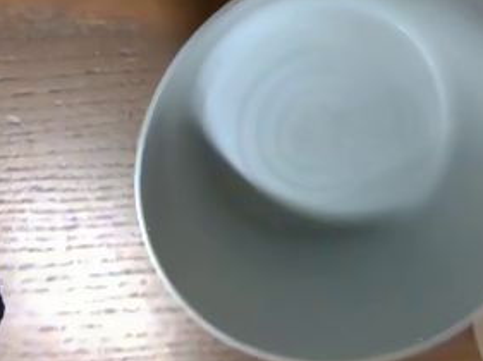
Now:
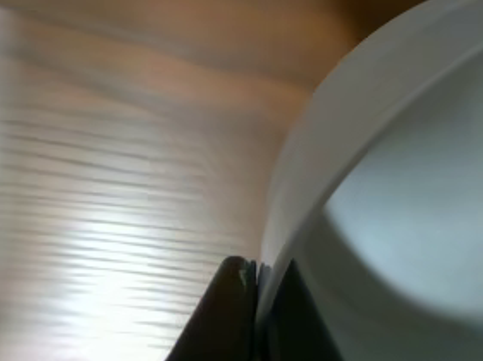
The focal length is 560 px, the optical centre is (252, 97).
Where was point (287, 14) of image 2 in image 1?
out of view
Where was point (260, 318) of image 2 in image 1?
on the gripper
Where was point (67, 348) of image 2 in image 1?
out of view
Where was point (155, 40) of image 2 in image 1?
out of view
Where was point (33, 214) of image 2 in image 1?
out of view
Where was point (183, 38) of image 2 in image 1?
out of view
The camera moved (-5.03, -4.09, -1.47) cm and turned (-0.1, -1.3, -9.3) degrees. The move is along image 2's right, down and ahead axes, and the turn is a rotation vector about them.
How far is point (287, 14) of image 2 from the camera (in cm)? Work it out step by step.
Match in image 1: out of view, so can't triangulate
Depth: about 18.4 cm
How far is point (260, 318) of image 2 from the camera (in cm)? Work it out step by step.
Match in image 1: it moves with the camera, so can't triangulate
Depth: about 7.7 cm
